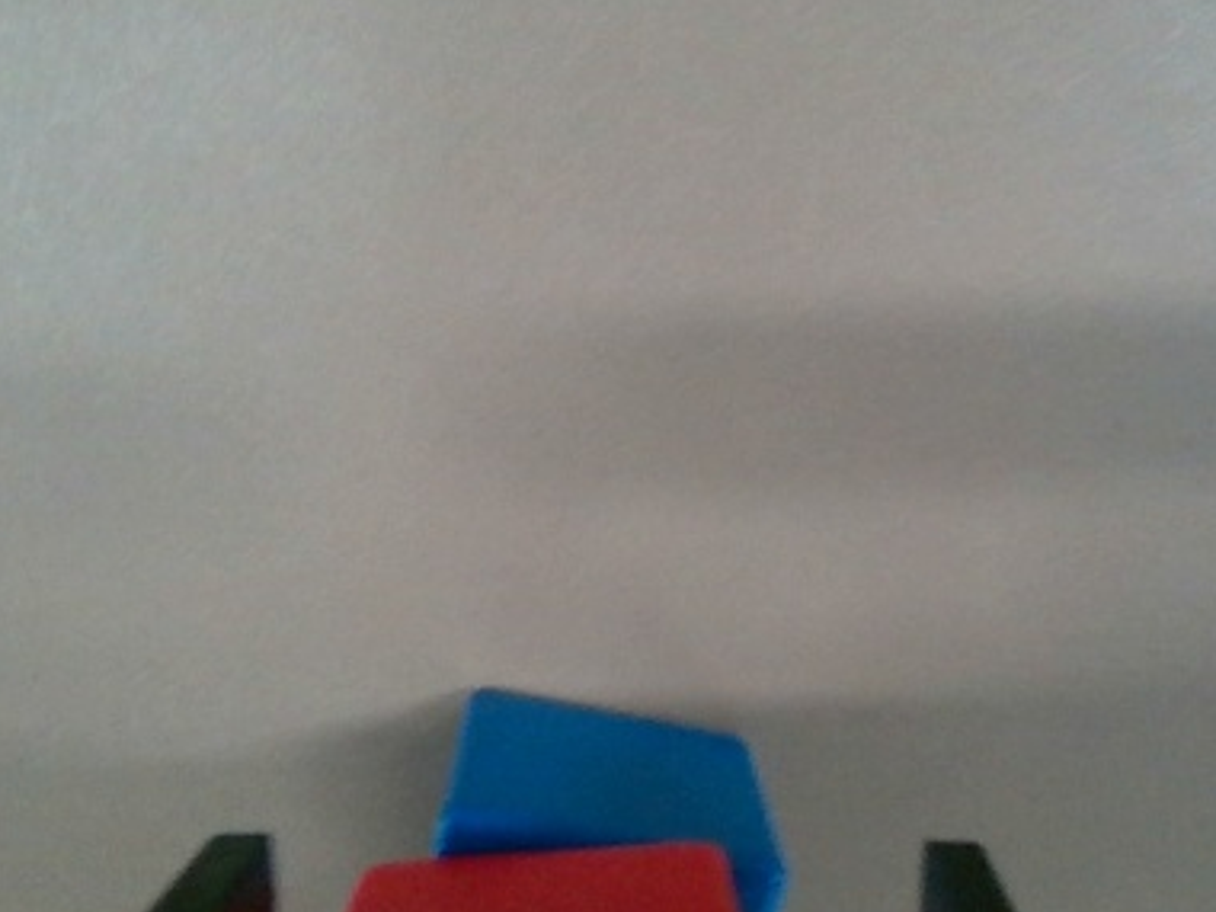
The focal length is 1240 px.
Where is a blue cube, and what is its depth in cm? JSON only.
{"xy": [616, 798], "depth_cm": 18.8}
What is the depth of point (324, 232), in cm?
20.0
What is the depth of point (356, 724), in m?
0.21
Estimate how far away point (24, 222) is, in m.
0.20
